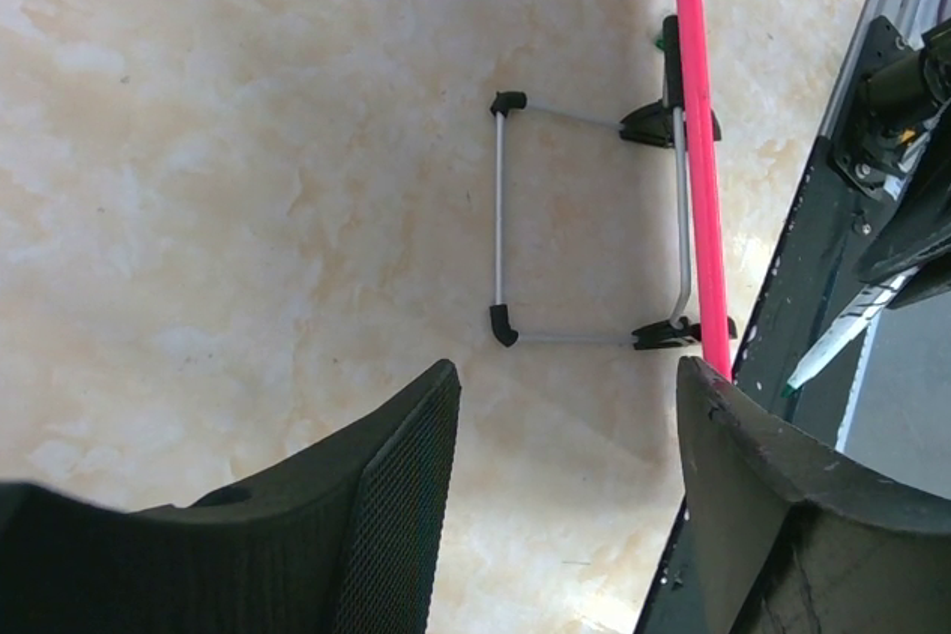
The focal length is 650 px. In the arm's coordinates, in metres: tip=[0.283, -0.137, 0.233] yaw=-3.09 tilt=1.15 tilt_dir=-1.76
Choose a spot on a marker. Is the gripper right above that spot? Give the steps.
Marker: at (873, 296)
Spot straight below the gripper: (366, 406)
Error right in the picture: about 0.149 m
Error up in the picture: about 0.039 m
Picture right, in the arm's axes = (cos(yaw), sin(yaw)) = (cos(-3.09), sin(-3.09)) = (-0.999, -0.052)
Picture up, in the arm's axes = (-sin(yaw), cos(yaw)) = (0.052, -0.999)
Move = error right * picture right + error up * picture up = 0.149 * (-0.999, -0.052) + 0.039 * (0.052, -0.999) = (-0.147, -0.047) m
New position = tip + move = (0.283, -0.137) + (-0.147, -0.047) = (0.136, -0.184) m
Distance to move = sqrt((-0.147)^2 + (-0.047)^2) = 0.154 m
Lined up (within 0.02 m)? 0.154 >= 0.02, so no
